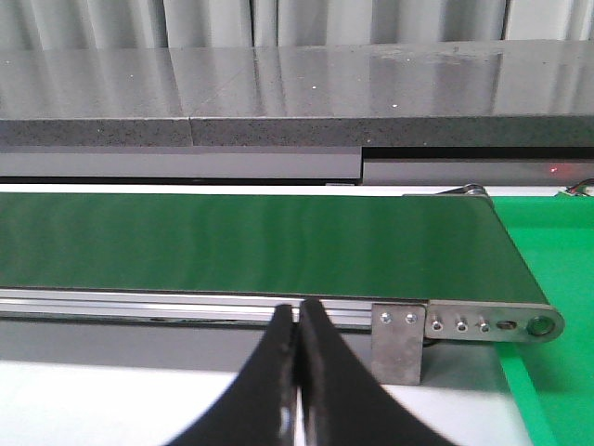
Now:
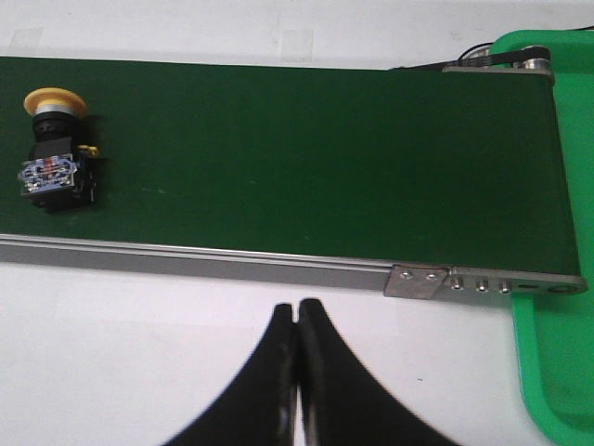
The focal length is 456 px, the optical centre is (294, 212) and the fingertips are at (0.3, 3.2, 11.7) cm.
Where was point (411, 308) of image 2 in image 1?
[401, 393]
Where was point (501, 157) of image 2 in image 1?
[457, 238]
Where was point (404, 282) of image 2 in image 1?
[386, 339]
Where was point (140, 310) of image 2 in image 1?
[103, 398]
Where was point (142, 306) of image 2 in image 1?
[106, 394]
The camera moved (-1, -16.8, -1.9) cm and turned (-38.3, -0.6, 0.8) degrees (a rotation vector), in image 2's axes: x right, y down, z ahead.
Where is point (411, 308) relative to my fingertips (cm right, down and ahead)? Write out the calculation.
Match in image 1: (401, 393)
Lens distortion: small
With the camera's turn undone = (401, 393) rotated by (38.3, 0.6, -0.8) degrees = (403, 74)
Shift in y = 74 − 308 = -234 px
Pixels from centre = 74 − 212 = -138 px
Depth = (focal length × move down − pixels from centre × move ahead) / shift = (456 × (-16.8) − (-138) × (-1.9)) / (-234) = (-7660.8 − 262.2) / (-234) = -7923 / (-234) = 33.9 cm
Right of the camera = (x − centre x) × depth / focal length = (411 − 294) × 33.9 / 456 = 8.7 cm
Down from the camera = (y − centre y) × depth / focal length = (308 − 212) × 33.9 / 456 = 7.1 cm
From the fingertips = (right, down, depth) − fingertips = (8.7, 7.1, 33.9) − (0.3, 3.2, 11.7) = (8.4, 3.9, 22.2) cm
Between the fingers? no
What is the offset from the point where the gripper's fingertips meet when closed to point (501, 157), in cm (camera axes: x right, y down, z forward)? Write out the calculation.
Match in image 1: (457, 238)
Lens distortion: small
With the camera's turn undone = (457, 238) rotated by (38.3, 0.6, -0.8) degrees = (497, -112)
Shift in y = -112 − 157 = -269 px
Pixels from centre = -112 − 212 = -324 px
Depth = (focal length × move down − pixels from centre × move ahead) / shift = (456 × (-16.8) − (-324) × (-1.9)) / (-269) = (-7660.8 − 615.6) / (-269) = -8276.4 / (-269) = 30.8 cm
Right of the camera = (x − centre x) × depth / focal length = (501 − 294) × 30.8 / 456 = 14.0 cm
Down from the camera = (y − centre y) × depth / focal length = (157 − 212) × 30.8 / 456 = -3.7 cm
From the fingertips = (right, down, depth) − fingertips = (14.0, -3.7, 30.8) − (0.3, 3.2, 11.7) = (13.7, -6.9, 19.1) cm
Between the fingers? no
